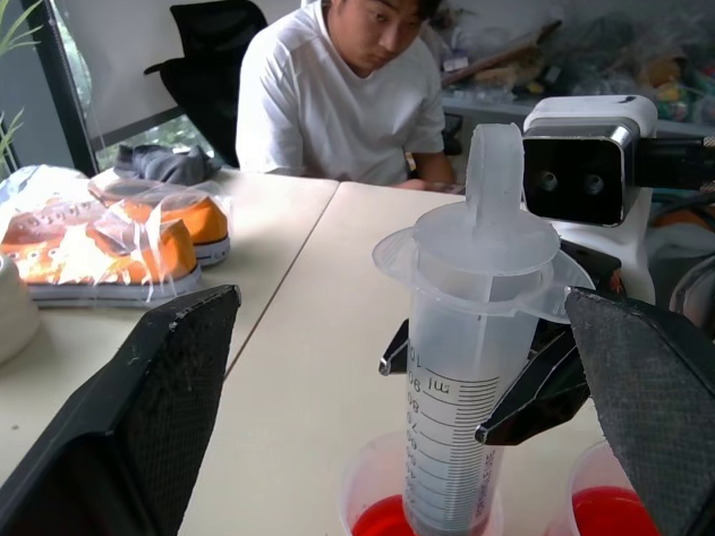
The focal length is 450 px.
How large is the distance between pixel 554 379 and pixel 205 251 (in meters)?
0.427

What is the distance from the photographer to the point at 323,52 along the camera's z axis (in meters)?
0.860

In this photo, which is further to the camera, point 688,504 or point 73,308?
point 73,308

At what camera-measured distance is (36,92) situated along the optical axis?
0.876 metres

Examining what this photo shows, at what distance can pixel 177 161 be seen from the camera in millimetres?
640

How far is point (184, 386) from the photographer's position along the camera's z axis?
7.1 centimetres

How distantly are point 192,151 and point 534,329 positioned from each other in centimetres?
67.8

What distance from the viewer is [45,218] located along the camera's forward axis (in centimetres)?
45.4

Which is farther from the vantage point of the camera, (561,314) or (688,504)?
(561,314)

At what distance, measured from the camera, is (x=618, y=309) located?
79mm

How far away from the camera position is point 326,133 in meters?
0.925

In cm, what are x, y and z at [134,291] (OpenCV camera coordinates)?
(-21.0, 2.3, 42.0)

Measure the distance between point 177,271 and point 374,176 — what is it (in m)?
0.672

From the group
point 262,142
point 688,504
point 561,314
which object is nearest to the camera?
point 688,504

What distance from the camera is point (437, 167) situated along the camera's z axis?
1124 mm

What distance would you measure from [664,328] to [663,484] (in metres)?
0.024

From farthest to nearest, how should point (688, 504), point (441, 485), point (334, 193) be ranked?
1. point (334, 193)
2. point (441, 485)
3. point (688, 504)

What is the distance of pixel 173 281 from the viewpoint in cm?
42.4

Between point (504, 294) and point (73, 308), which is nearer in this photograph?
point (504, 294)

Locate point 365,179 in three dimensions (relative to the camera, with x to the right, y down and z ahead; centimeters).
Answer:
(1.7, -19.9, 101.6)

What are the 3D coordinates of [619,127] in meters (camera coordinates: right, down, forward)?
(0.092, -0.050, 0.157)

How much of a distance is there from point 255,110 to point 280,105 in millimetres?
53

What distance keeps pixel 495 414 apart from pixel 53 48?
3.519 feet
